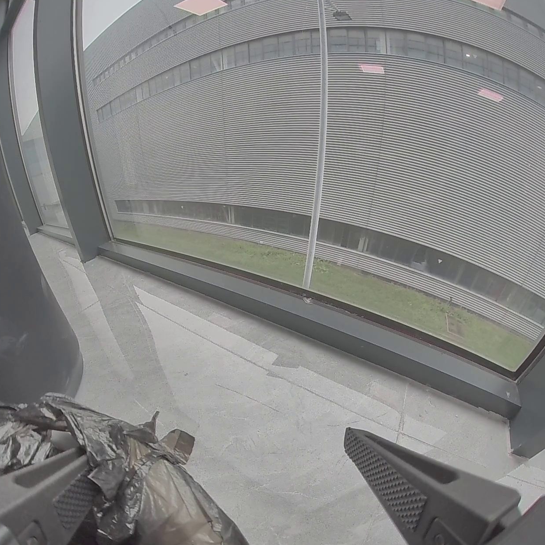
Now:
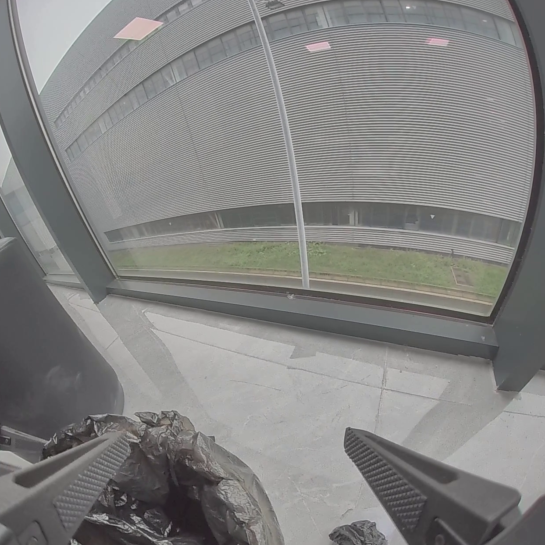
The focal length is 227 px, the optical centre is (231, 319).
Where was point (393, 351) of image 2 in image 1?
[413, 389]
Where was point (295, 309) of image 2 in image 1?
[310, 316]
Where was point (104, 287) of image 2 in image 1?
[96, 247]
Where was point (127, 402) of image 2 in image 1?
[84, 383]
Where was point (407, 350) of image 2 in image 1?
[429, 391]
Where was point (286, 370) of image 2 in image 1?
[288, 387]
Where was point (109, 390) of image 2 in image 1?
[63, 363]
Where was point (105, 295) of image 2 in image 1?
[95, 256]
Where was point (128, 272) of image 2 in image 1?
[126, 236]
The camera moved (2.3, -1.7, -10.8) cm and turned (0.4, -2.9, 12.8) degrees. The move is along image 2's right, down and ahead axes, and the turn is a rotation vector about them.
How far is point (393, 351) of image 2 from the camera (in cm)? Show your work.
Same point in image 1: (413, 389)
Lens distortion: too large to triangulate
Depth by eye: about 43.4 cm
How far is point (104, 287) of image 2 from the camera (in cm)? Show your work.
Same point in image 1: (96, 247)
Lens distortion: too large to triangulate
Depth by eye: about 101.2 cm
